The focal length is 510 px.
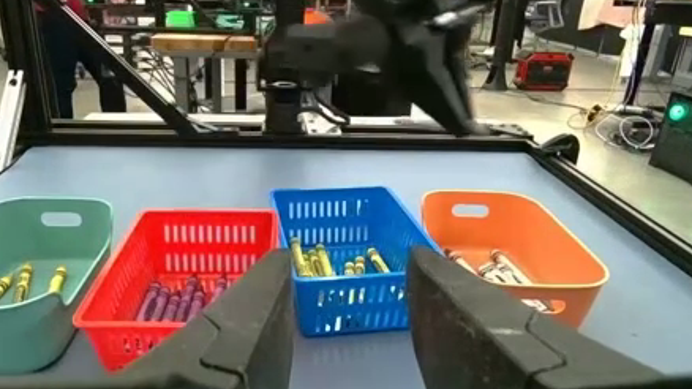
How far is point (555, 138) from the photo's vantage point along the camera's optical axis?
29.75 inches

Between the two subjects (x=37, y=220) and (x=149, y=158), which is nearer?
(x=37, y=220)

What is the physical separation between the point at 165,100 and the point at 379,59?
1.617 feet

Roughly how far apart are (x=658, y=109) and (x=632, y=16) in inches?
27.54

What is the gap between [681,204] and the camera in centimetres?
299.3

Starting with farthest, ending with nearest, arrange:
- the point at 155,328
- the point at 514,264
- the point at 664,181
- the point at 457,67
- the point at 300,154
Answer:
the point at 664,181 > the point at 300,154 > the point at 514,264 > the point at 457,67 > the point at 155,328

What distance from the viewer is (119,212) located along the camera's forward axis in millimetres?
520

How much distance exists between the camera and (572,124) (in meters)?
4.09

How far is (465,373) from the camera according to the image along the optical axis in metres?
0.08

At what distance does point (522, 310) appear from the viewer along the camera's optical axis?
0.256 ft

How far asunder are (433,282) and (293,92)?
67.6 cm

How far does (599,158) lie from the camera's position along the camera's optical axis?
12.149 ft

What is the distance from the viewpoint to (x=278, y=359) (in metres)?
0.08

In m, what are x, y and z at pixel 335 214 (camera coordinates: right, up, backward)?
(-0.011, -0.018, -0.477)

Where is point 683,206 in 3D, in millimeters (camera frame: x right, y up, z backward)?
(1847, -65, -2995)

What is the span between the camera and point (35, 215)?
0.41m

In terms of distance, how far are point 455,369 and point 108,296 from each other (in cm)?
28.2

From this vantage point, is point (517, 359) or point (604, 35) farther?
point (604, 35)

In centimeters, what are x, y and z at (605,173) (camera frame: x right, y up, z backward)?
(165.1, 13.7, -344.5)

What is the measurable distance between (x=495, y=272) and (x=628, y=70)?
14.043 ft

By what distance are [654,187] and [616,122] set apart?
1012mm

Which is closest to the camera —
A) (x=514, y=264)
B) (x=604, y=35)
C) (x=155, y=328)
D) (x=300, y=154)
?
(x=155, y=328)

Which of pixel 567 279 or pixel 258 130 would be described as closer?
pixel 567 279
